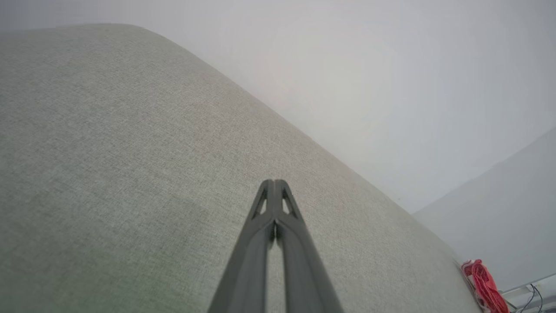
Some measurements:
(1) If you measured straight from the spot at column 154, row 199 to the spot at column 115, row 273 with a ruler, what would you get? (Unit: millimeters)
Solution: 57 millimeters
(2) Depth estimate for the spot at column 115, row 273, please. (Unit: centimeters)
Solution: 13.5 centimeters
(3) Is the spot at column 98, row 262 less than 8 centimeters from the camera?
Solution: No
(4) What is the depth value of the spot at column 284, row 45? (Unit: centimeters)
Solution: 52.0 centimeters
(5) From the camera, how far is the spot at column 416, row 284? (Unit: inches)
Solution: 11.5 inches
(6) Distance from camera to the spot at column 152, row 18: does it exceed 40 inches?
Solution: No
